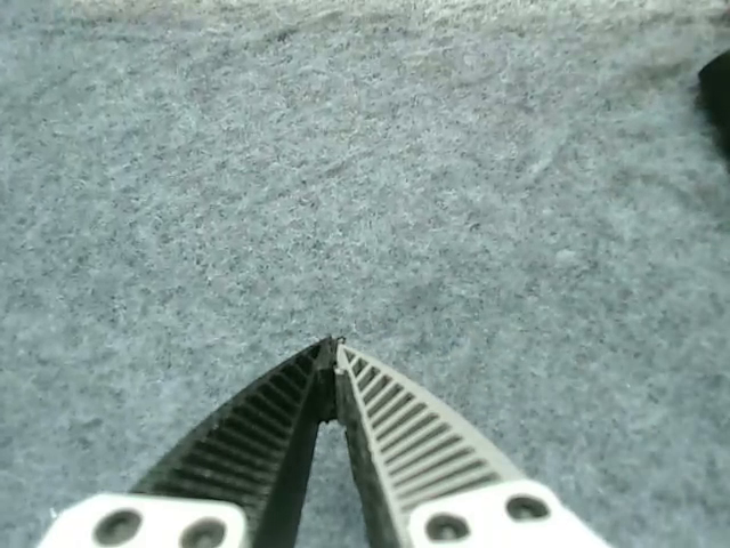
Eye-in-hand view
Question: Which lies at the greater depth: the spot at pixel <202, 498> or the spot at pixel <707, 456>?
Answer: spot at pixel <707, 456>

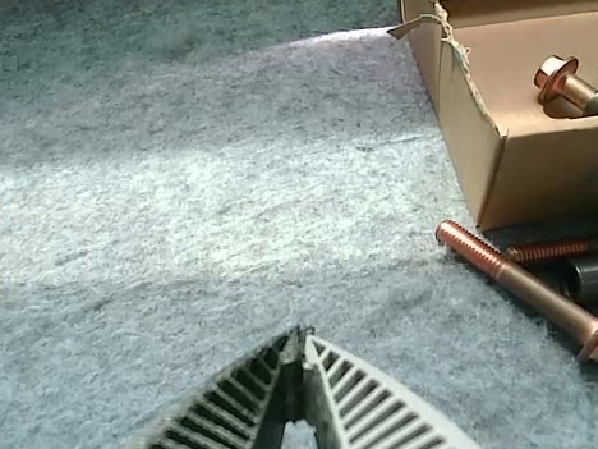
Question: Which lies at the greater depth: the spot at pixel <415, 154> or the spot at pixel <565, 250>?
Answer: spot at pixel <415, 154>

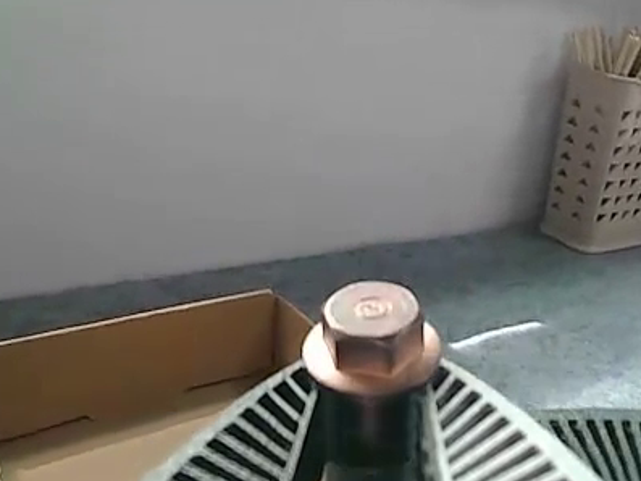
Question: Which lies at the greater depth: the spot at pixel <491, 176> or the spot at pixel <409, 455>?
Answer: spot at pixel <491, 176>

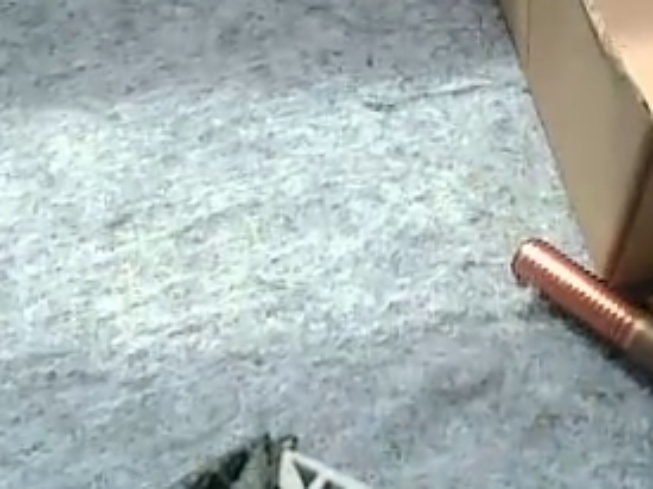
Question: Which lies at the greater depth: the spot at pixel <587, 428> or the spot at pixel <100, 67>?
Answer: spot at pixel <100, 67>

